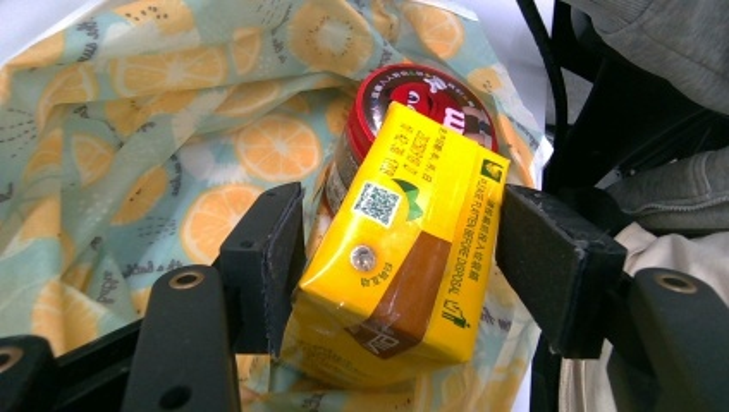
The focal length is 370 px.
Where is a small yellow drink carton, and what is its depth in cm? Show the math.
Location: (384, 323)
Endpoints: (330, 226), (481, 304)
Size in pixels = sqrt((481 - 330)**2 + (304 - 226)**2) = 170 px
Real size ~ 3.5 cm
Distance = focal length * real size / size in pixels = 370 * 3.5 / 170 = 7.6 cm
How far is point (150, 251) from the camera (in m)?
0.174
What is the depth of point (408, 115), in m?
0.107
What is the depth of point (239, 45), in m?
0.179
